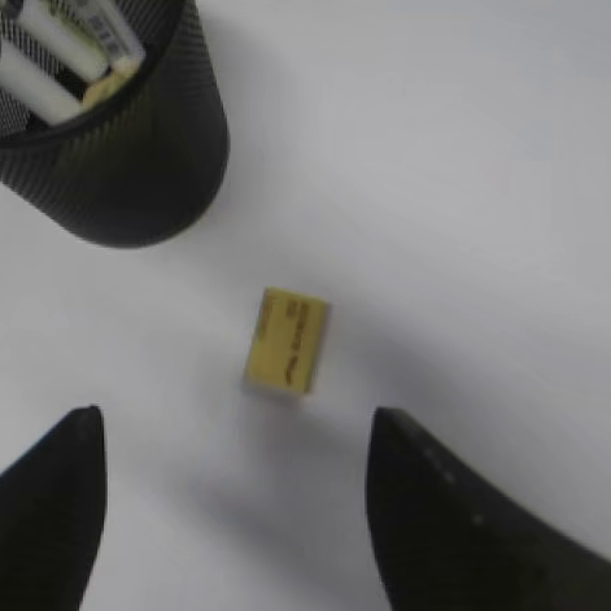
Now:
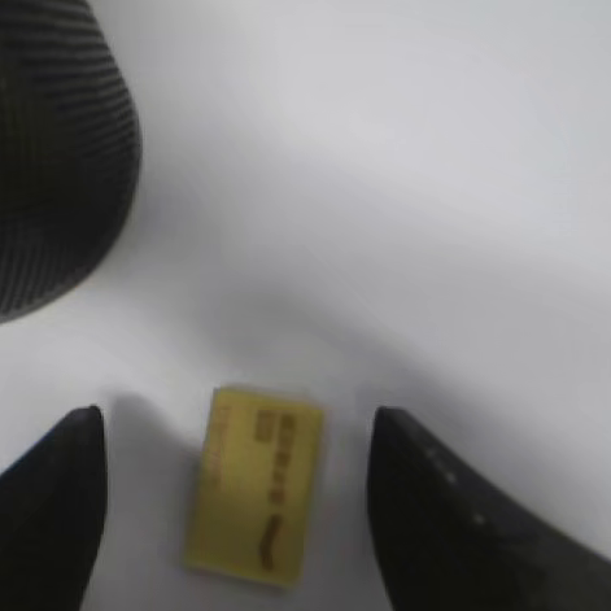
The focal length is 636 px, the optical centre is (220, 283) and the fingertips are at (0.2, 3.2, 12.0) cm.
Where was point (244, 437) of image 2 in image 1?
[280, 314]
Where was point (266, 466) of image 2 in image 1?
[291, 330]
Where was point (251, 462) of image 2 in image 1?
[283, 327]
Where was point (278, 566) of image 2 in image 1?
[294, 382]
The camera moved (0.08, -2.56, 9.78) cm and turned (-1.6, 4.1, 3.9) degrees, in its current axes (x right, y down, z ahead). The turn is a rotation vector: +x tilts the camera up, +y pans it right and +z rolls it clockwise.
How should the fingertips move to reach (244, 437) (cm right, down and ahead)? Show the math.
Same point in image 1: (280, 314)
Lens distortion: small
With the camera's turn undone = (280, 314) rotated by (1.6, -4.1, -3.9) degrees = (236, 294)
Disparity in y = 294 - 437 = -143 px
Pixels from centre = 294 - 283 = 11 px
Depth = (focal length * move down - pixels from centre * move ahead) / disparity = (636 * (-2.56) - 11 * 9.78) / (-143) = (-1628.16 - 107.58) / (-143) = -1735.74 / (-143) = 12.1 cm
Right of the camera = (x - centre x) * depth / focal length = (244 - 220) * 12.1 / 636 = 0.5 cm
Down from the camera = (y - centre y) * depth / focal length = (437 - 283) * 12.1 / 636 = 2.9 cm
Offset = (right, down, depth) - fingertips = (0.5, 2.9, 12.1) - (0.2, 3.2, 12.0) = (0.3, -0.3, 0.1) cm
Between the fingers? yes
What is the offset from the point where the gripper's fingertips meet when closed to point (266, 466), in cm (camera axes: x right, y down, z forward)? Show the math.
Same point in image 1: (291, 330)
Lens distortion: small
With the camera's turn undone = (291, 330) rotated by (1.6, -4.1, -3.9) degrees = (248, 309)
Disparity in y = 309 - 466 = -157 px
Pixels from centre = 309 - 283 = 26 px
Depth = (focal length * move down - pixels from centre * move ahead) / disparity = (636 * (-2.56) - 26 * 9.78) / (-157) = (-1628.16 - 254.28) / (-157) = -1882.44 / (-157) = 12.0 cm
Right of the camera = (x - centre x) * depth / focal length = (266 - 220) * 12.0 / 636 = 0.9 cm
Down from the camera = (y - centre y) * depth / focal length = (466 - 283) * 12.0 / 636 = 3.5 cm
Offset = (right, down, depth) - fingertips = (0.9, 3.5, 12.0) - (0.2, 3.2, 12.0) = (0.7, 0.3, 0.0) cm
Between the fingers? yes
